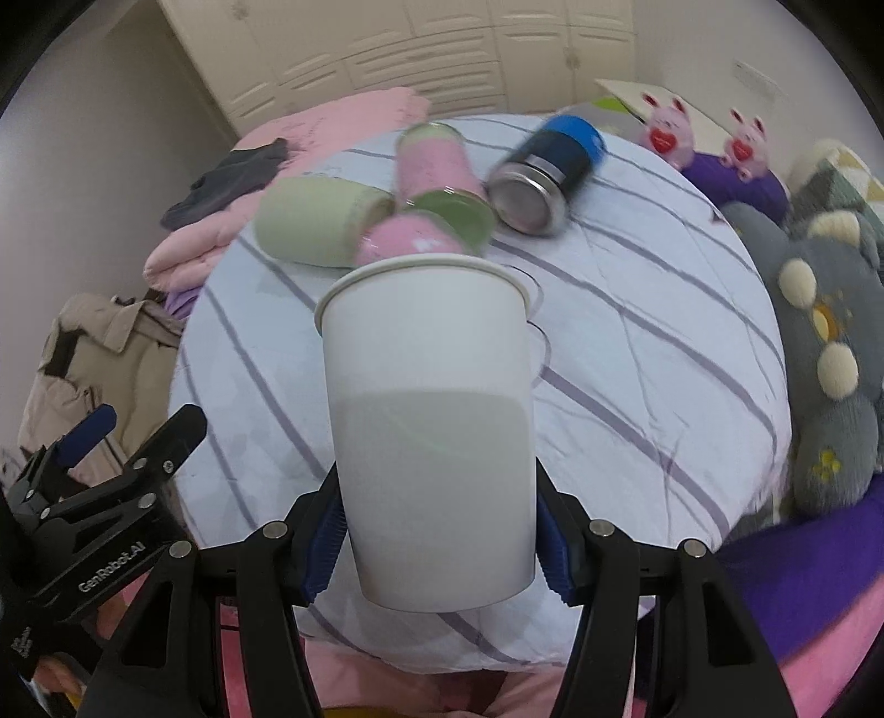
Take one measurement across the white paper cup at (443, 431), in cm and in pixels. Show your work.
Real span ~ 5.4 cm
Edges: (333, 437), (532, 428)
Span in pixels = sqrt((532 - 333)**2 + (437 - 428)**2) = 199 px
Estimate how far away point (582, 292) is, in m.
0.199
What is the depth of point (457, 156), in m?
0.210
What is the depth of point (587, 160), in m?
0.200
